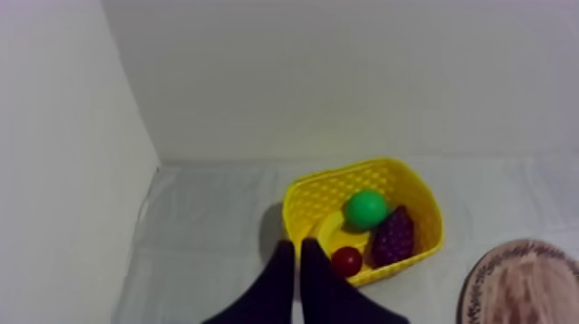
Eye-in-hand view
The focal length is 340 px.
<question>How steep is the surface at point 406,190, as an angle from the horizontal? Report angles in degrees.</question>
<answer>~83 deg</answer>
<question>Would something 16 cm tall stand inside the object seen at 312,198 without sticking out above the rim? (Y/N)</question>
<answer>N</answer>
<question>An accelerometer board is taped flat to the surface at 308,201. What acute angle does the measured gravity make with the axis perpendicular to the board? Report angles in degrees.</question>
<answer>~73 deg</answer>
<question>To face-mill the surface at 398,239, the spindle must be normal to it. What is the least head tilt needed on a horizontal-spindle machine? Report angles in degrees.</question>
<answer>~80 deg</answer>
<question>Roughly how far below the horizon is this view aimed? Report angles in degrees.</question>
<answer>~48 deg</answer>
